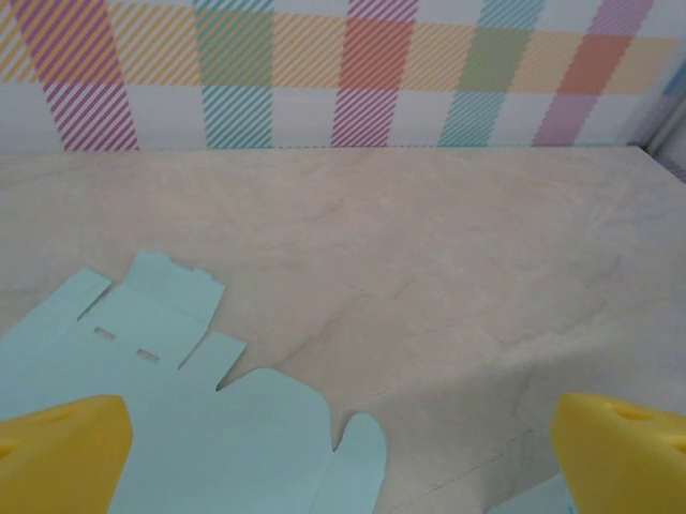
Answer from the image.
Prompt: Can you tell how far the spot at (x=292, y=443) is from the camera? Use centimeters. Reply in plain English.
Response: 31.1cm from the camera.

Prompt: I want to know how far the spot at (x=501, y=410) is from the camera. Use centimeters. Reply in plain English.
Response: Depth: 35.2cm.

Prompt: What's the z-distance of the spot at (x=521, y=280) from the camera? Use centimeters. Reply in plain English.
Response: Approximately 46.4cm.

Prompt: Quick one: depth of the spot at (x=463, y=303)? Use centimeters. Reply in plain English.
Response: Roughly 43.0cm.

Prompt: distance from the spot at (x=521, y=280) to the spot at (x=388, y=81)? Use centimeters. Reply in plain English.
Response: roughly 31.4cm

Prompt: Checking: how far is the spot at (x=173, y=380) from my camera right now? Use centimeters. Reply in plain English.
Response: Roughly 33.2cm from the viewpoint.

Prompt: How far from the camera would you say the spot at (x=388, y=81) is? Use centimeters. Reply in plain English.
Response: The camera is 57.0cm from the spot at (x=388, y=81).

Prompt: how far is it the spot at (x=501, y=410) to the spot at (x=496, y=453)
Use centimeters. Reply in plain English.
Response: Just about 3.8cm.

